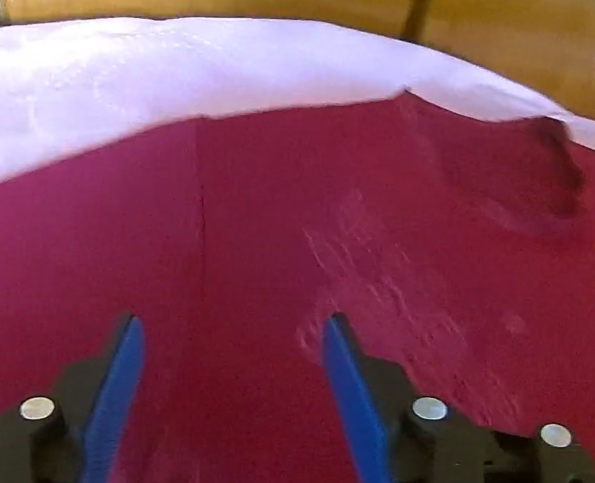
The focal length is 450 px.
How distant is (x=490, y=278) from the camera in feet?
0.661

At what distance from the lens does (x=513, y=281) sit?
20.2 centimetres

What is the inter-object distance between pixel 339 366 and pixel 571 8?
1.491ft

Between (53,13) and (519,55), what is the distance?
45.4cm

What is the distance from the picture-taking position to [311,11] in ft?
1.166

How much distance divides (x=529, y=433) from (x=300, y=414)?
97mm

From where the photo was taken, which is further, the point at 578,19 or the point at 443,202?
the point at 578,19

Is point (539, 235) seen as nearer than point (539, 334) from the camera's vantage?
No

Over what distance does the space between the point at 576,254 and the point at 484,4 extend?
0.265 meters

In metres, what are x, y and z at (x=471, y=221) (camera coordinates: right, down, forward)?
(0.091, -0.009, 0.223)

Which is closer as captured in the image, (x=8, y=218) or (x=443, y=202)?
(x=8, y=218)

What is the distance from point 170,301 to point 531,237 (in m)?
0.187

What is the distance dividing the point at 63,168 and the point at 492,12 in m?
0.393

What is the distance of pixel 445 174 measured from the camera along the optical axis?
0.242 meters

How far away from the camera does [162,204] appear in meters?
0.182

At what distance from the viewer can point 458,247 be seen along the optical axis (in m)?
0.210

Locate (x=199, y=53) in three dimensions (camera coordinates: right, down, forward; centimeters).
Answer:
(-6.6, -13.2, 29.0)

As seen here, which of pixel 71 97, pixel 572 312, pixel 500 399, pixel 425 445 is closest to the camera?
pixel 425 445

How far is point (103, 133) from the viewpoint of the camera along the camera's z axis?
226 millimetres

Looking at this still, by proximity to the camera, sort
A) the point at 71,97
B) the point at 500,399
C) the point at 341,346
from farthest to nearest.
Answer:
the point at 71,97, the point at 500,399, the point at 341,346

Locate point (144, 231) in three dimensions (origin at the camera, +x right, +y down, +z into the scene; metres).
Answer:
(-0.062, -0.004, 0.174)

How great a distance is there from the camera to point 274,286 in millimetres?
176

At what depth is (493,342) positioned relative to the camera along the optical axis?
18.0 centimetres
